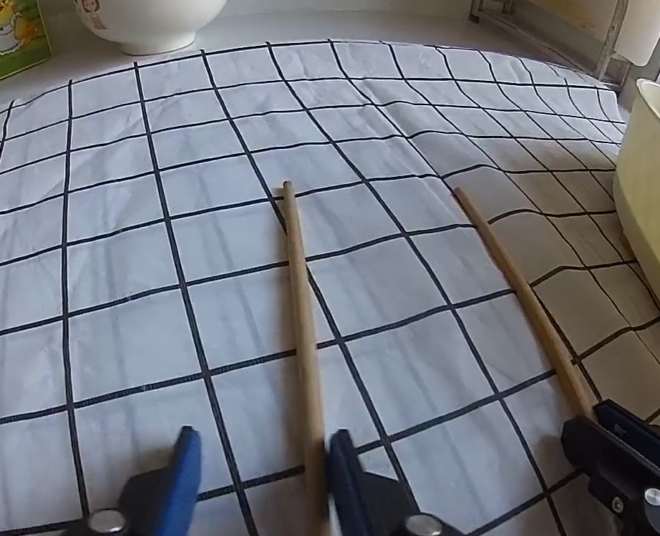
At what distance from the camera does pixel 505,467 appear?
125 millimetres
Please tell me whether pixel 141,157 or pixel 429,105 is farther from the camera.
pixel 429,105
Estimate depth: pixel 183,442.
103 millimetres
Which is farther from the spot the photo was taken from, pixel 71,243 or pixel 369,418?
pixel 71,243
